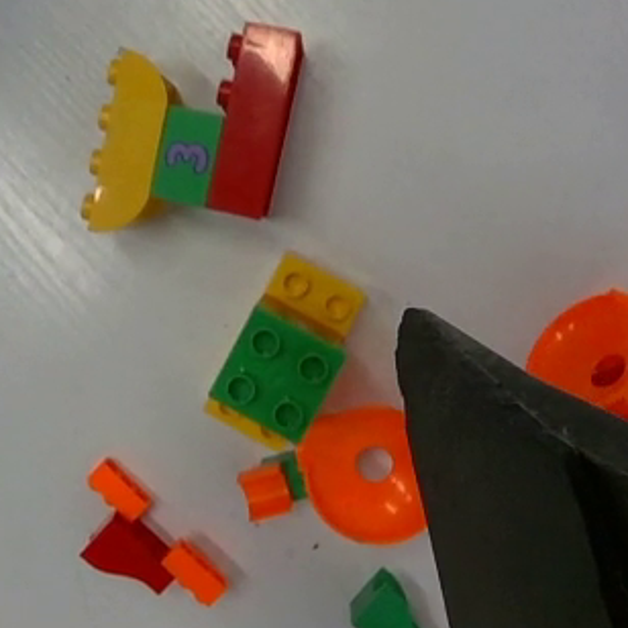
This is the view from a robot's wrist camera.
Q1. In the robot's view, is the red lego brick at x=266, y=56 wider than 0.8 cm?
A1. Yes.

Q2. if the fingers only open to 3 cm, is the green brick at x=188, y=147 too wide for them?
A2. No.

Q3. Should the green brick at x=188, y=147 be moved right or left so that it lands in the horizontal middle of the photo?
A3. Right.

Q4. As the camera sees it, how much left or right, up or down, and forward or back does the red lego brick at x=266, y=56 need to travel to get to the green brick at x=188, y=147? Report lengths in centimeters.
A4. Left: 2.6 cm, then down: 3.0 cm, then forward: 0.4 cm.

